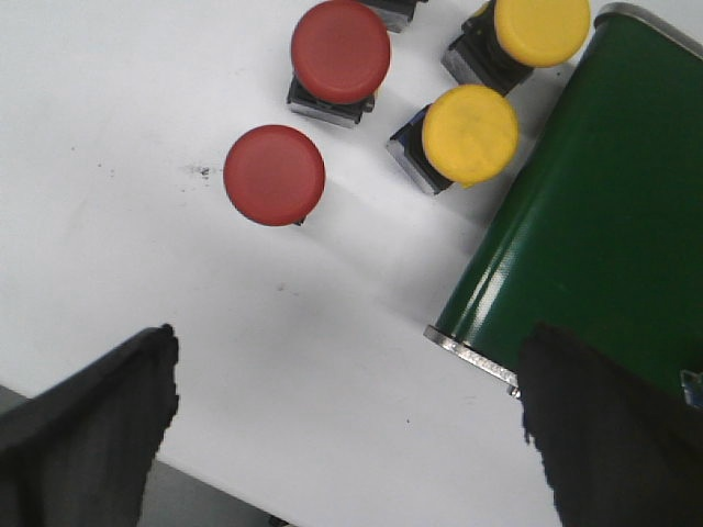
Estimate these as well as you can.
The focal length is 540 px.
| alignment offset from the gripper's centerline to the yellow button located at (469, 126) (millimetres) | 47 right, 40 up |
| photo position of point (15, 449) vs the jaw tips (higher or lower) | lower |
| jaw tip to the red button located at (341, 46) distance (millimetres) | 137 |
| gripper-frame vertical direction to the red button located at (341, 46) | up |
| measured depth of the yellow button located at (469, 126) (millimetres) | 209 |
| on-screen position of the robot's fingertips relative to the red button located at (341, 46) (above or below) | below |
